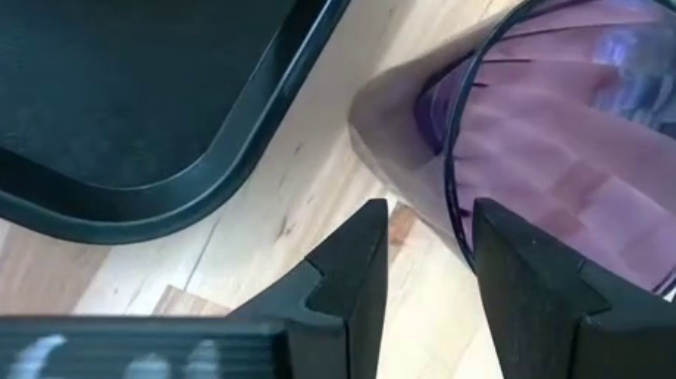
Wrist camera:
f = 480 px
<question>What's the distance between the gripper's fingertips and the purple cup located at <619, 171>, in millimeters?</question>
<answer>80 mm away.</answer>
